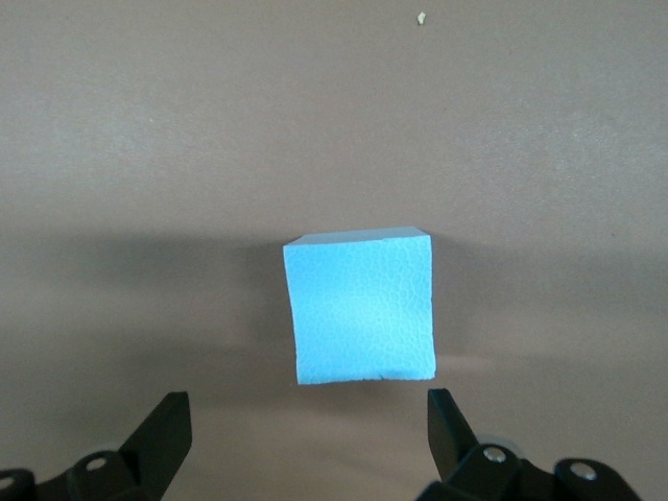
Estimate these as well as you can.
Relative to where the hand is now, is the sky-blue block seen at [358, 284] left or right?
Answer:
Right.
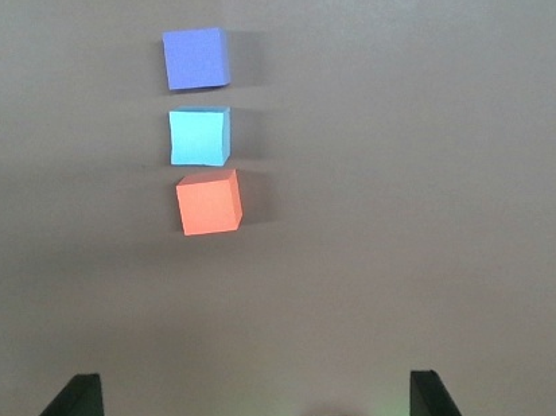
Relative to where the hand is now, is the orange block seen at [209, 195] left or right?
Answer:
Left.
